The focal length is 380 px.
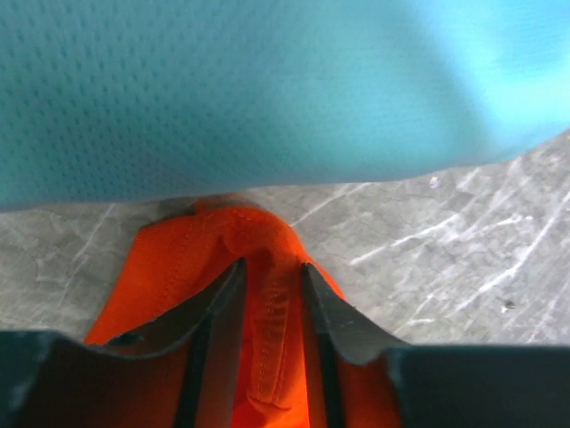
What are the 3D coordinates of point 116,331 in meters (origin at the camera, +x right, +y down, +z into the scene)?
(-0.066, 0.046, 0.148)

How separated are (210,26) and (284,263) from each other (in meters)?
0.108

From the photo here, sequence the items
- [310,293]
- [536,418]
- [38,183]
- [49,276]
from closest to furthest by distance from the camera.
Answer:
[536,418] < [38,183] < [310,293] < [49,276]

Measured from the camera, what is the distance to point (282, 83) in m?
0.054

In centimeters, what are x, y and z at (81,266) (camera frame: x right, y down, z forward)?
(-7.6, 2.0, 14.1)

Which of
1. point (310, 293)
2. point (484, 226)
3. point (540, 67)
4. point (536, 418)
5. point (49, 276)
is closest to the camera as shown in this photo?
point (536, 418)

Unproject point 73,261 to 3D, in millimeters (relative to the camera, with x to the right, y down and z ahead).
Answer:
(-77, 18, 139)

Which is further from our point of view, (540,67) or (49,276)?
(49,276)

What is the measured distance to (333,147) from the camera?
2.54 inches

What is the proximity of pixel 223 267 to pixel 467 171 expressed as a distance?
0.530 ft

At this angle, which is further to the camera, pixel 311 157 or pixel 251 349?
pixel 251 349

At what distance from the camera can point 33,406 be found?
0.105 feet

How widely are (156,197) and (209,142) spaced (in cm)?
1.6

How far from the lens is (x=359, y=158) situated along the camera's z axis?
0.225ft

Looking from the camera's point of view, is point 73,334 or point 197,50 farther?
point 73,334

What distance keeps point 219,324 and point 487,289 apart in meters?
0.269

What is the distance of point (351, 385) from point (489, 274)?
0.282 meters

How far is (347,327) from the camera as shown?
84mm

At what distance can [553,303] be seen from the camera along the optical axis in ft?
1.212

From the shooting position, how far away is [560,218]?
30.7 cm

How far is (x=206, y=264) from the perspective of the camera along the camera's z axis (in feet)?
0.483

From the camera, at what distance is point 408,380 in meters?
0.031

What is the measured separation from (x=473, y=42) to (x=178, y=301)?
12.5 centimetres
